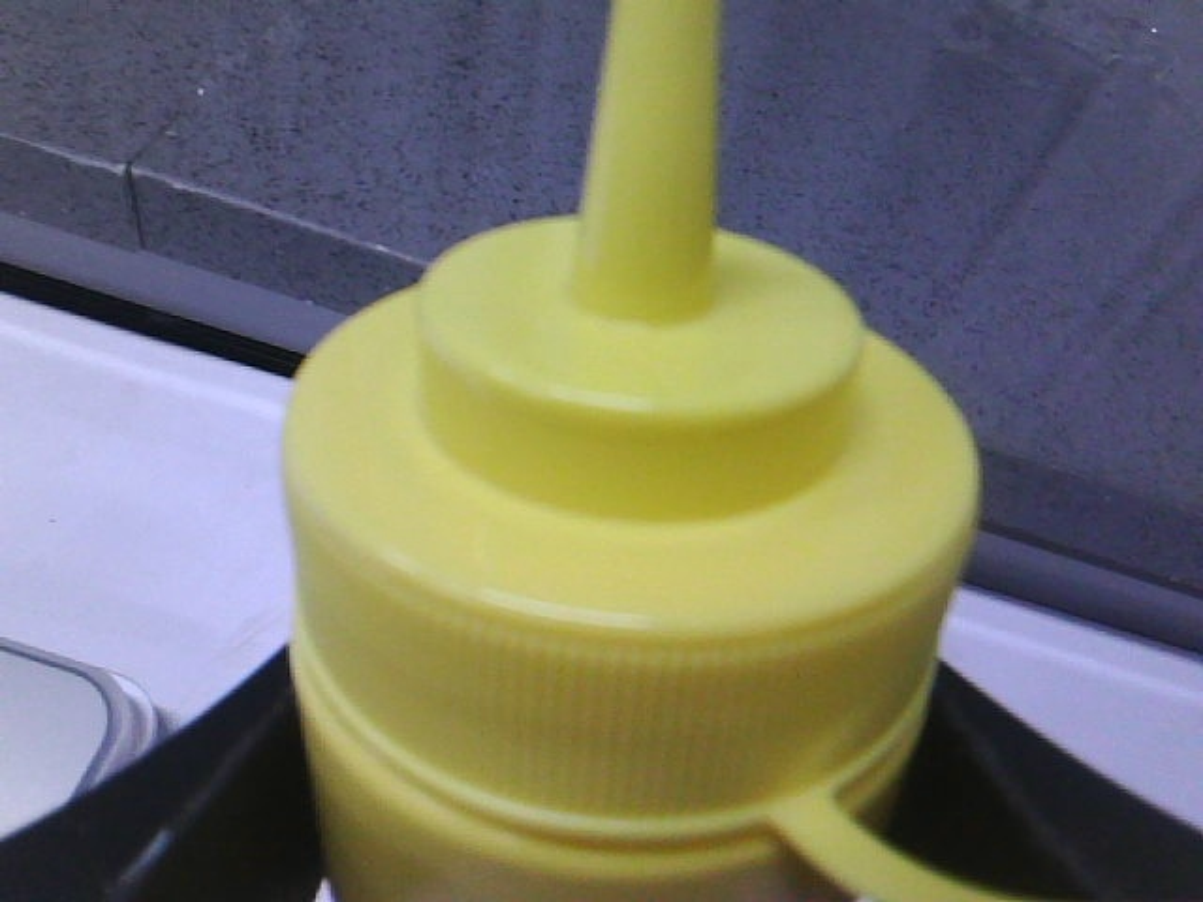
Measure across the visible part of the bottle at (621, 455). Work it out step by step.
True size ≈ 5.8 cm
Edges: (287, 467), (972, 443)
Size in the image = √((972 − 287)² + (467 − 443)²) = 685 px
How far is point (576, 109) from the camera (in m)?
0.444
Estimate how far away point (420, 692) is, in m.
0.067
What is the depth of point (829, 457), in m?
0.076
